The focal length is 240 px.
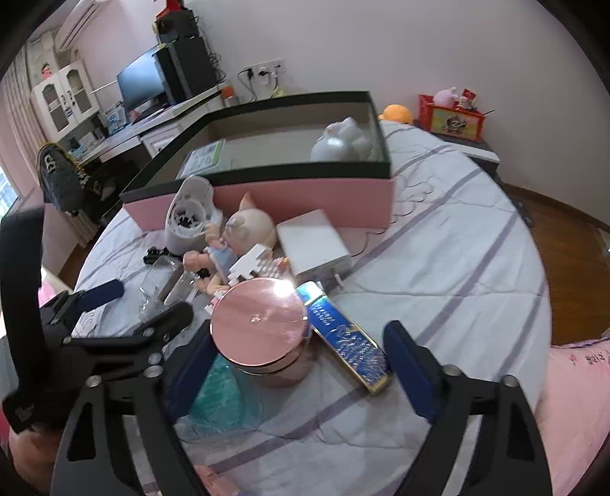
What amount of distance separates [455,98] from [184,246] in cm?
128.1

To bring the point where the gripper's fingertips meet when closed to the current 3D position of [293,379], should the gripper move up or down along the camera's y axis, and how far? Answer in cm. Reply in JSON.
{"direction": "down", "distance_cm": 2.6}

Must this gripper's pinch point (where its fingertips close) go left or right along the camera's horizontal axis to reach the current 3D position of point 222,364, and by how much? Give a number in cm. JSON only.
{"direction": "left", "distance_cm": 5.0}

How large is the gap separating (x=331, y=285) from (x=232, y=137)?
0.331 m

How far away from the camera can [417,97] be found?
3.066ft

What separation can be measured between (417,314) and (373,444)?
8.3 centimetres

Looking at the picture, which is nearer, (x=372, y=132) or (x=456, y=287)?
(x=456, y=287)

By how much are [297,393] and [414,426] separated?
0.069 metres

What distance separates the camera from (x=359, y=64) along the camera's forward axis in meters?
0.881

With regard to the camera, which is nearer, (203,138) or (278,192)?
(278,192)

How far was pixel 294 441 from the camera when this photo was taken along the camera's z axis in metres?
0.100

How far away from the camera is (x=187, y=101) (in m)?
0.880

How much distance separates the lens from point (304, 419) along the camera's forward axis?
0.352 ft

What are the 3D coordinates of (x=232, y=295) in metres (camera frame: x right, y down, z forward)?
(-0.032, 0.016, 0.107)

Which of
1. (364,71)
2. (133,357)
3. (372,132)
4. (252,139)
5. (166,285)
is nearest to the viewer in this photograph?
(133,357)

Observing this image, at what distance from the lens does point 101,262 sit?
224 millimetres

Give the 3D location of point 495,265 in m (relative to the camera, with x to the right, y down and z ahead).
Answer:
(0.152, 0.003, 0.137)

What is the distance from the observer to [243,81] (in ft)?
3.531

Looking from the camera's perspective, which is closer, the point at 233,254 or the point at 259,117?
the point at 233,254

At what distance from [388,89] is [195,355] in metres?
1.402

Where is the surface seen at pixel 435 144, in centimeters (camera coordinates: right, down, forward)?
(18.2, -15.7, 24.9)

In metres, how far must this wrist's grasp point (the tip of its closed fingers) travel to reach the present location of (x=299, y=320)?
0.035

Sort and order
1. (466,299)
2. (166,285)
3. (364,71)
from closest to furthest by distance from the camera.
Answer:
(466,299) → (166,285) → (364,71)

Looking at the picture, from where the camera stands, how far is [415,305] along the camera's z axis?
5.36 inches

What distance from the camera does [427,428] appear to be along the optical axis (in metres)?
0.088

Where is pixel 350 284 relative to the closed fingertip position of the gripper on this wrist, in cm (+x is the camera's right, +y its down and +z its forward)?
(3.2, -2.1, 2.5)

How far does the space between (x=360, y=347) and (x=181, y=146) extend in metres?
0.354
